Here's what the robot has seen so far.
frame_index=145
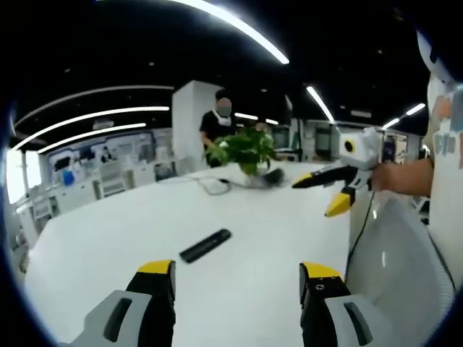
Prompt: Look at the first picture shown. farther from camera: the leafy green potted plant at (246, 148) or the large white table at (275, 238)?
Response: The leafy green potted plant is more distant.

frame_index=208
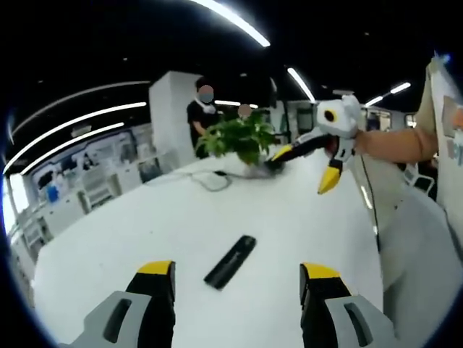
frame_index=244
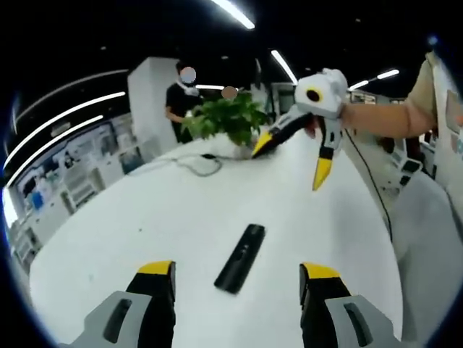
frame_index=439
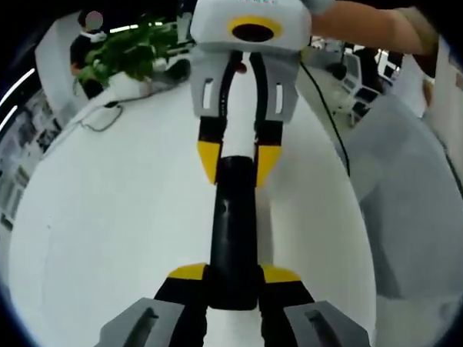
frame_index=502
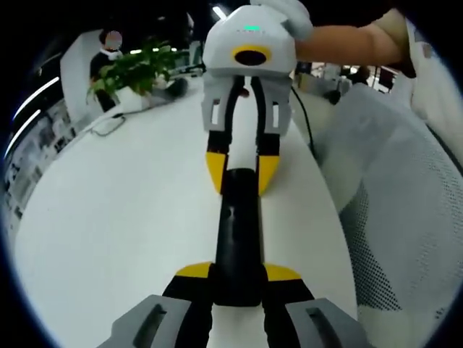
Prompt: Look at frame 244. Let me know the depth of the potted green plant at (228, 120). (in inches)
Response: Roughly 22.4 inches from the viewpoint.

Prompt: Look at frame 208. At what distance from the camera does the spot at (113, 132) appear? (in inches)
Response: It's roughly 101.3 inches from the lens.

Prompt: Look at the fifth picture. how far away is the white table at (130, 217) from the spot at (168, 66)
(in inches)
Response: I'd say 24.4 inches.

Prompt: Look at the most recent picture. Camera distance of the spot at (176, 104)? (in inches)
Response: About 18.4 inches from the camera.

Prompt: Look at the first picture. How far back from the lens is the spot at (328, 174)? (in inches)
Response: Roughly 10.8 inches.

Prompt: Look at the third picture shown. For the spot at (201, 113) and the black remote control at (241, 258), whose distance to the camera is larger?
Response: The spot at (201, 113) is the farther one.

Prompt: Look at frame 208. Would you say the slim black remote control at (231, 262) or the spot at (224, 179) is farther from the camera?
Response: The spot at (224, 179), it's more distant.

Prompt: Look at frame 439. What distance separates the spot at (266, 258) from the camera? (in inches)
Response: Looks like 6.2 inches.

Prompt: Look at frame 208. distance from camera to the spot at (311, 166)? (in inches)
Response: The spot at (311, 166) sits about 32.0 inches away.

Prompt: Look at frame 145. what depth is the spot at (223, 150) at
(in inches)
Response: Close to 30.6 inches.

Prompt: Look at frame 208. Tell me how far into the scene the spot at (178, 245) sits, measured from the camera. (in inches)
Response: The spot at (178, 245) sits about 13.8 inches away.

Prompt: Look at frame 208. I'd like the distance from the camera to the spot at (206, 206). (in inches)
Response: I'd say 20.8 inches.

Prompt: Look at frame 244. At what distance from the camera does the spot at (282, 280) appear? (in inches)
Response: About 7.9 inches from the camera.

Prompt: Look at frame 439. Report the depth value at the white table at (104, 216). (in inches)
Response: Around 7.7 inches.

